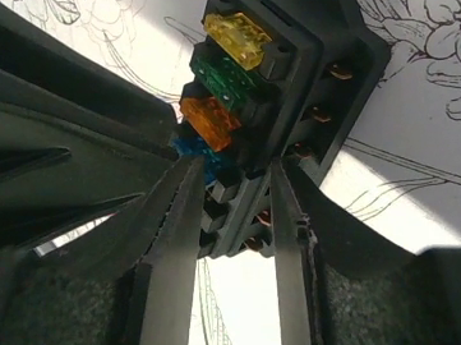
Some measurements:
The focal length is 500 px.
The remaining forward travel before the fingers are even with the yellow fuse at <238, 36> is 0.016 m.
